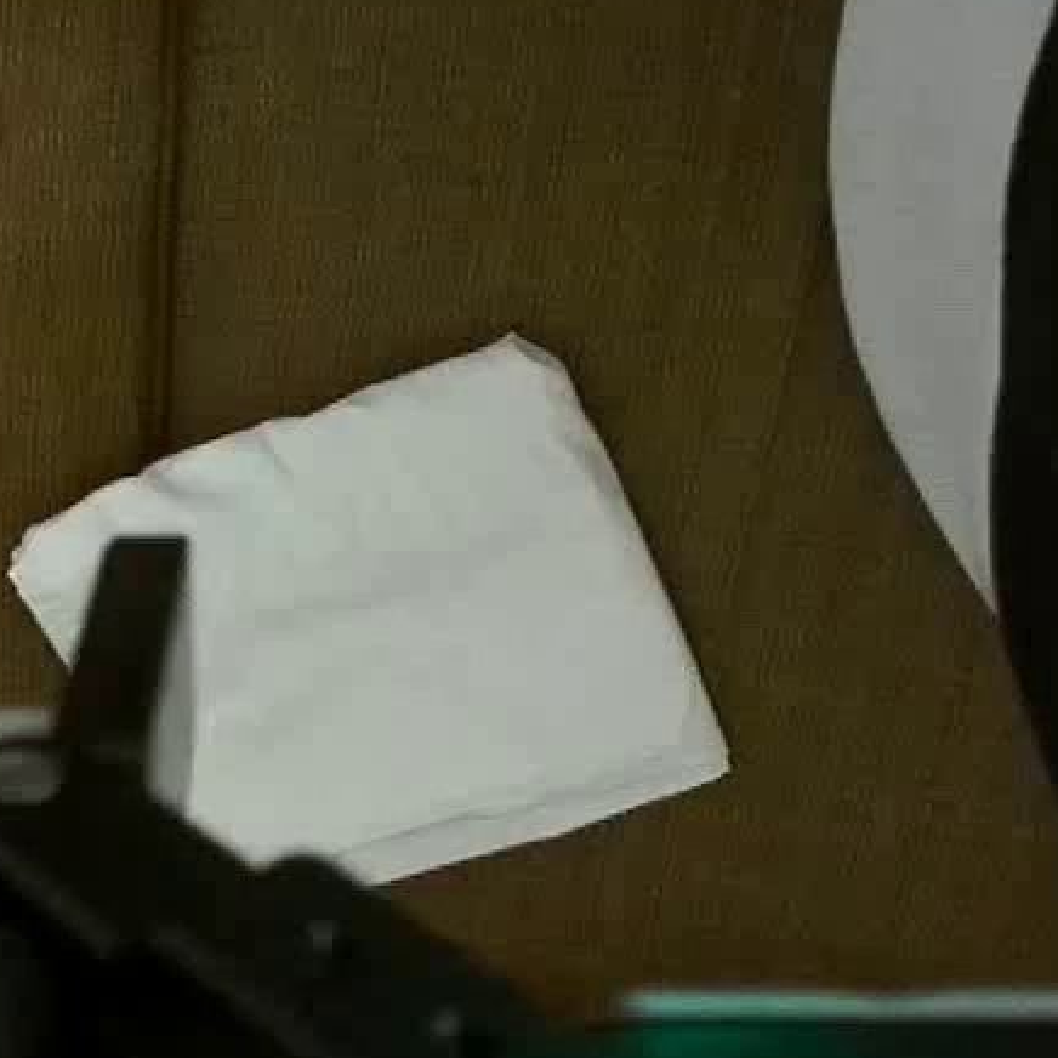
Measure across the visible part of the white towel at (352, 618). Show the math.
True size: about 19.5 cm
Edges: (282, 419), (439, 864)
Size in the image = sqrt((439 - 282)^2 + (864 - 419)^2) = 472 px
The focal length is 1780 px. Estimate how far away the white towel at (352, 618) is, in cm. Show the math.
Distance = focal length * true size / size in the image = 1780 * 19.5 / 472 = 73.5 cm
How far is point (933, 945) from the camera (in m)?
0.708
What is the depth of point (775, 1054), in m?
0.093
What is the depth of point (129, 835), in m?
0.109
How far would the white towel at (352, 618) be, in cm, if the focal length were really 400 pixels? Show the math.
Distance = focal length * true size / size in the image = 400 * 19.5 / 472 = 16.5 cm
